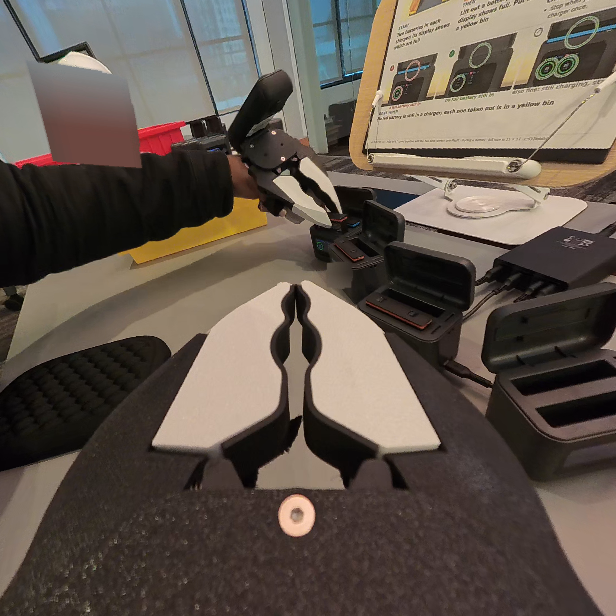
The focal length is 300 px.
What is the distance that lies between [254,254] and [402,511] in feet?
1.585

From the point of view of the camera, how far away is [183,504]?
1.98 inches

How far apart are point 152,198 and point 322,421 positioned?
1.348 feet

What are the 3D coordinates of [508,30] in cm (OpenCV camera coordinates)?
(20.0, -27.8, 30.6)

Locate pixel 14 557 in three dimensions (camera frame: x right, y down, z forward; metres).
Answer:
(-0.198, 0.167, 0.196)

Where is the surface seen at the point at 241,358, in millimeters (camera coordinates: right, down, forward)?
(-20, 14, 86)

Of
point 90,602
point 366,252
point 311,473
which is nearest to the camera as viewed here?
point 90,602

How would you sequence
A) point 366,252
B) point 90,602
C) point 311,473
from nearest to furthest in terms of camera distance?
point 90,602 → point 311,473 → point 366,252

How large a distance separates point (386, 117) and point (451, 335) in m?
0.347

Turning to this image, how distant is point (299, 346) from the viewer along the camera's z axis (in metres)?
0.308

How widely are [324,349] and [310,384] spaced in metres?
0.015

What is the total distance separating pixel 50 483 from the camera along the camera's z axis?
23.4 cm

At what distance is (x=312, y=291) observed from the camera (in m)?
0.117

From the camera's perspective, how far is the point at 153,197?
382mm

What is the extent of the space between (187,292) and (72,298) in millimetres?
229

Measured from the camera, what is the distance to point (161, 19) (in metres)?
3.070

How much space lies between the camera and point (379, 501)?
52 mm

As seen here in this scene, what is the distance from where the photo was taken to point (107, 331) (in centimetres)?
39.8

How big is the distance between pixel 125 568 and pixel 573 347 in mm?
247

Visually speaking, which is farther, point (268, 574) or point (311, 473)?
point (311, 473)

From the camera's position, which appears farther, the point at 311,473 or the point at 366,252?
the point at 366,252

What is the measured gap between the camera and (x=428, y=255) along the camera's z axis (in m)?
0.228
